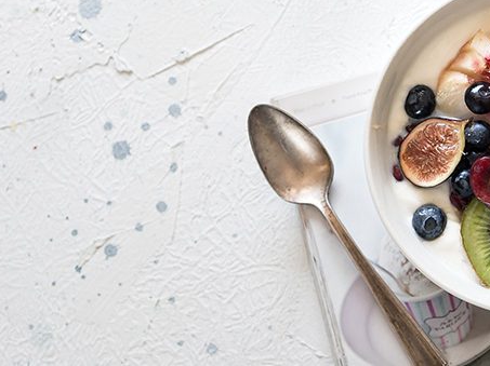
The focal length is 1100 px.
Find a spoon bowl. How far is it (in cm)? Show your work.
Pixel: (289, 156)
Edges: (254, 106), (321, 200)
Span in pixels = sqrt((321 - 254)^2 + (200 - 106)^2) = 115 px
True span: about 5.6 cm
Distance = focal length * true span / span in pixels = 1100 * 5.6 / 115 = 53.6 cm
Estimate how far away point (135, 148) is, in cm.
55.9
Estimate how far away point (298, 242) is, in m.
0.554
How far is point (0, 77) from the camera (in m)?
0.569
